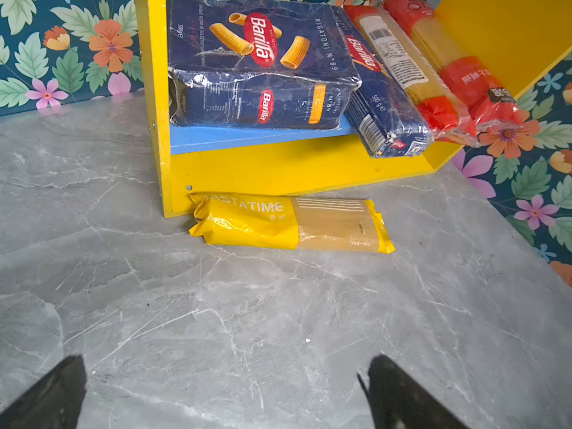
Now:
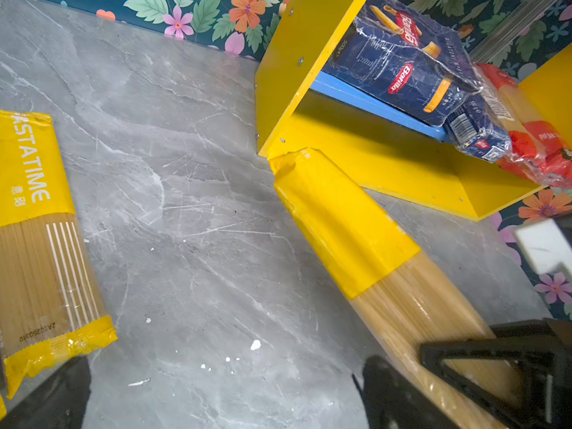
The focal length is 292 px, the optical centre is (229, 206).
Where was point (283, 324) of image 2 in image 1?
[222, 420]
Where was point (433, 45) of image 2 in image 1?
[298, 41]
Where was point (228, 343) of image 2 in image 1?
out of view
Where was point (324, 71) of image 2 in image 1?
[180, 126]
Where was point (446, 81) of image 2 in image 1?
[319, 87]
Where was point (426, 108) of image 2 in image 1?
[311, 121]
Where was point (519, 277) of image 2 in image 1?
[491, 218]
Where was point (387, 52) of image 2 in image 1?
[233, 91]
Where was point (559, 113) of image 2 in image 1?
[483, 34]
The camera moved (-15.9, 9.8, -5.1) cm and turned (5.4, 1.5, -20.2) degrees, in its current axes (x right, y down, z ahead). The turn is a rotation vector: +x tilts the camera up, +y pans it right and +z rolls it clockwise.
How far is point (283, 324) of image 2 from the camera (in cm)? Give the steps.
Same point in image 1: (222, 420)
Lens distortion: small, but non-square pixels can throw off triangulation
Depth by eye ~ 34.6 cm
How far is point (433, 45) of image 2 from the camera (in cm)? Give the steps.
Same point in image 1: (298, 41)
Lens distortion: small, but non-square pixels can throw off triangulation
Depth by eye ~ 39.6 cm
